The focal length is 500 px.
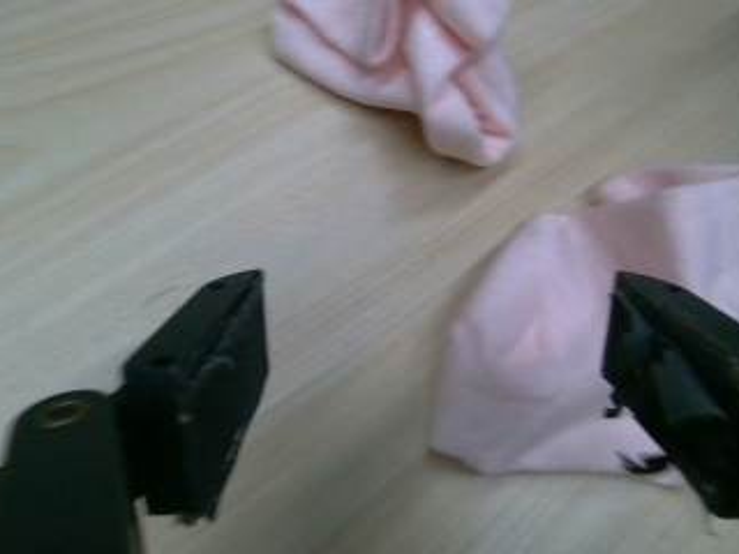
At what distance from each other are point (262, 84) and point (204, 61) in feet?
0.066

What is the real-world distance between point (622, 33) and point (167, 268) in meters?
0.204

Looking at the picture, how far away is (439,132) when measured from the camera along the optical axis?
5.50 inches

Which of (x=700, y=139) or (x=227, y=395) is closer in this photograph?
(x=227, y=395)

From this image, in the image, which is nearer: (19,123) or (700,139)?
(19,123)

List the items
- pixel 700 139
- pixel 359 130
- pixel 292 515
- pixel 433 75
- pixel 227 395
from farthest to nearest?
pixel 700 139 > pixel 359 130 > pixel 433 75 > pixel 292 515 > pixel 227 395

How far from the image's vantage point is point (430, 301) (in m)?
0.141

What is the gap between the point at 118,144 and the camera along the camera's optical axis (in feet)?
0.484

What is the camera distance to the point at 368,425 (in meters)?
0.125

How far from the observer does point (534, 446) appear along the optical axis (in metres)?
0.127

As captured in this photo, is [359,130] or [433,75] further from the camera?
[359,130]

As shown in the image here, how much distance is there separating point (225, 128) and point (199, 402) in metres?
0.109

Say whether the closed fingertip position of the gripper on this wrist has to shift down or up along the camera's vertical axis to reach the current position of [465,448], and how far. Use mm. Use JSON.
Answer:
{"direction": "down", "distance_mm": 37}

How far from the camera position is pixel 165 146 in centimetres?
14.9

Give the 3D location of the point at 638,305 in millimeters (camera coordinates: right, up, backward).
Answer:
(48, -5, -86)

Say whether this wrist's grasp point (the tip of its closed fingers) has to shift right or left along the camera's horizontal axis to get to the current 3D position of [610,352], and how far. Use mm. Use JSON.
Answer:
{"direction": "right", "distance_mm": 30}

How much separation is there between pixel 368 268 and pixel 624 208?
92 mm

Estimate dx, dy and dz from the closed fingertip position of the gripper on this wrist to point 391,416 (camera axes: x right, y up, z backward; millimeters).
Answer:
(-10, -29, -15)

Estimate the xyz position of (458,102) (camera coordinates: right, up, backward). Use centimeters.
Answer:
(2.5, 4.9, -13.9)

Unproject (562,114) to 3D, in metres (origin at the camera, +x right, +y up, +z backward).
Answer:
(0.071, 0.060, -0.180)

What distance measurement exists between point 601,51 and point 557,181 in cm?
7.5

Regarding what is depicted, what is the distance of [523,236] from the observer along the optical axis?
6.10 inches

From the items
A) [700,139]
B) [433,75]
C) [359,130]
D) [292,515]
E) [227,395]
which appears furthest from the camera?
[700,139]

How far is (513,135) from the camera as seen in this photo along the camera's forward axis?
0.157 meters

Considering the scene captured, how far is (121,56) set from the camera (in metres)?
0.161

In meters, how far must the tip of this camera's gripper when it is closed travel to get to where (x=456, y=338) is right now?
0.029

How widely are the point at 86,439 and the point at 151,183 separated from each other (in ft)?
0.319
